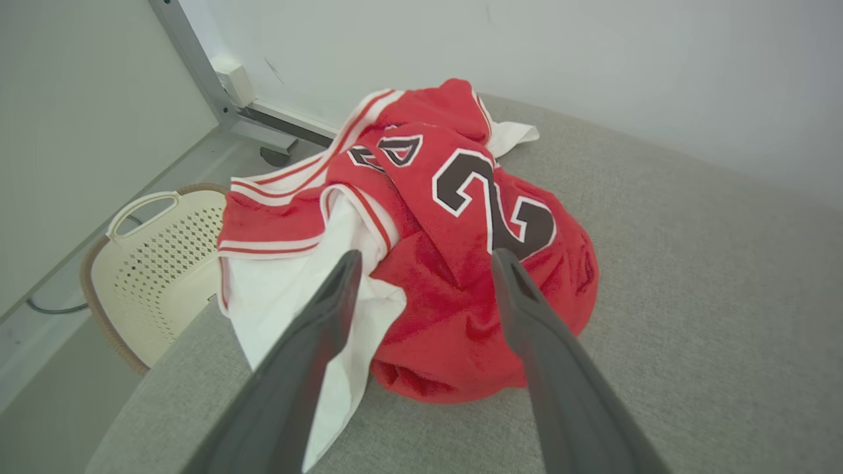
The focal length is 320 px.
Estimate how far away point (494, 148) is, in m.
0.273
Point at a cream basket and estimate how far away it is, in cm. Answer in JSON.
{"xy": [152, 263], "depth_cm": 54.7}
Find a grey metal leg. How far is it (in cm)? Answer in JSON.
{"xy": [197, 66], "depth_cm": 63.3}
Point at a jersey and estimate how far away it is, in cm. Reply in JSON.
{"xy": [462, 295], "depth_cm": 18.2}
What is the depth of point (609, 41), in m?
0.367
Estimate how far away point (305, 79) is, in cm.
63.8
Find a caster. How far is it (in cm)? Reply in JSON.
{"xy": [272, 157], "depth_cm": 75.3}
